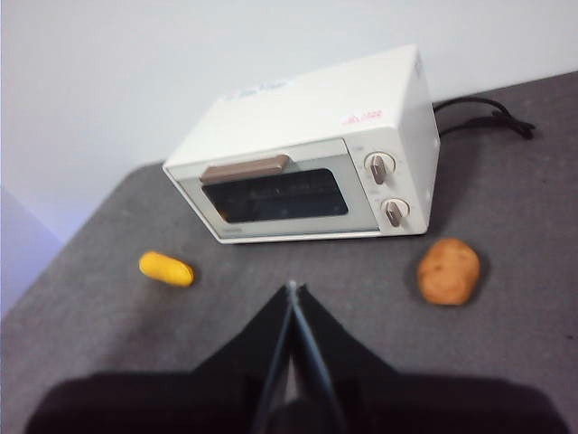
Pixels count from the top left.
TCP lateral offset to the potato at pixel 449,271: Right: 7 in.
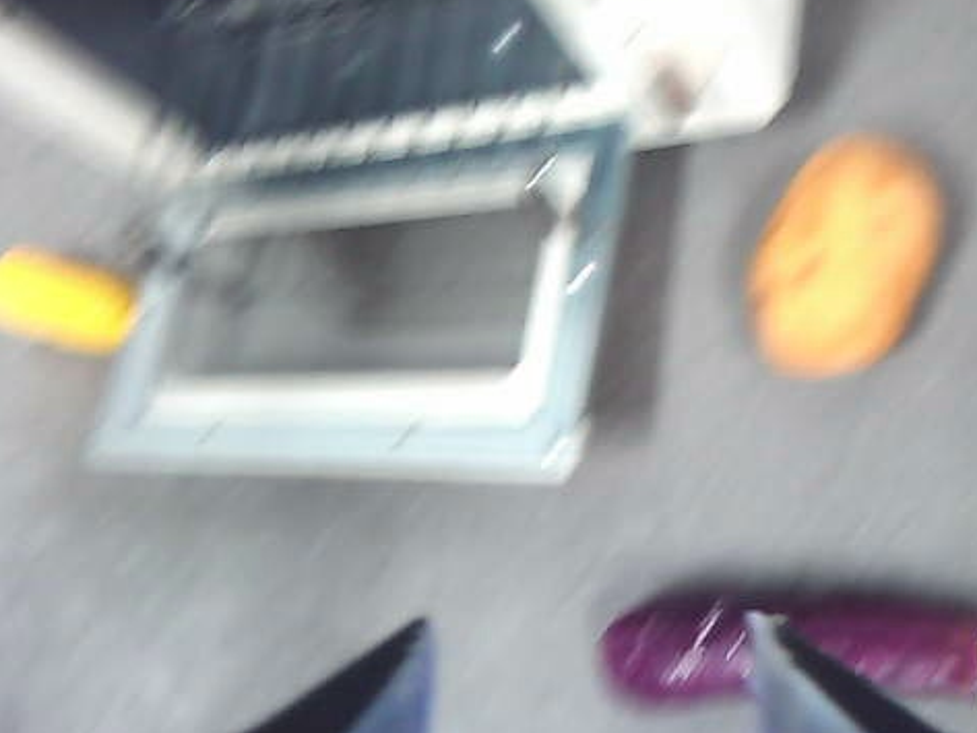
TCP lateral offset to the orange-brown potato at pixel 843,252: Right: 3 in.
